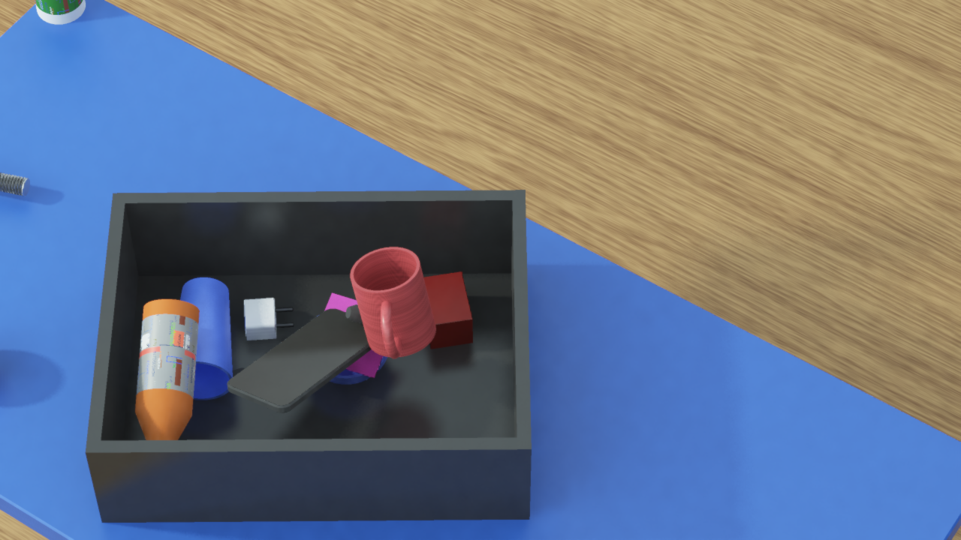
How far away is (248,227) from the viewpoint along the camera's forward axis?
243.1 cm

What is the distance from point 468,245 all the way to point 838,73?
1257mm

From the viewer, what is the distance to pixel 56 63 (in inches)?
105.15

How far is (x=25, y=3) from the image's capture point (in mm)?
3656

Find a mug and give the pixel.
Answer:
[393, 301]

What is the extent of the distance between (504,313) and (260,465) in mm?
339

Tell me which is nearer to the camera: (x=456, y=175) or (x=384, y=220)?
(x=384, y=220)

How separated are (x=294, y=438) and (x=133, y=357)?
188 mm

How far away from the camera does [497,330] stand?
2.451 m

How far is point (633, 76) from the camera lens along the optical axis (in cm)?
356.5

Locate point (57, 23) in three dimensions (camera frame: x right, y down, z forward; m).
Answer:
(-0.461, -0.269, 2.704)

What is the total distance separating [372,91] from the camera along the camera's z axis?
3.550m

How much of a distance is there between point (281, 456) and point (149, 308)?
208 mm

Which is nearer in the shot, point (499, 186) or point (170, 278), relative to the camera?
point (170, 278)

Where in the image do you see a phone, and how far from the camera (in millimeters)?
(302, 362), 2322 millimeters

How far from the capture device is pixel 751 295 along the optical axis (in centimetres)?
332.7

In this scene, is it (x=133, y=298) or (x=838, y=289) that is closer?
(x=133, y=298)

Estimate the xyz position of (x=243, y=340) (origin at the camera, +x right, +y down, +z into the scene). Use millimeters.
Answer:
(-233, 69, 2444)

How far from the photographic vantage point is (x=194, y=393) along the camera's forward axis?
7.871 feet
